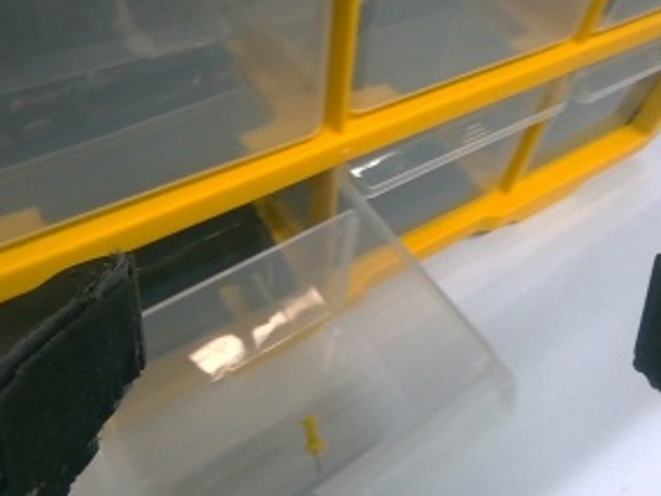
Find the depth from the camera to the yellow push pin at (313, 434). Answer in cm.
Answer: Roughly 22.7 cm
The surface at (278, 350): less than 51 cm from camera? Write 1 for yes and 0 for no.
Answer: 1
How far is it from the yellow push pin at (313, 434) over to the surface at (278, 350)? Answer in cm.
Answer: Roughly 4.4 cm
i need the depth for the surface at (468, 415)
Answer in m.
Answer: Roughly 0.134 m
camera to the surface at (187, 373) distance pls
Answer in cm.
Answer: Roughly 20.2 cm
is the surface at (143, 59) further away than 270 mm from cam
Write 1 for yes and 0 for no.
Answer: 0
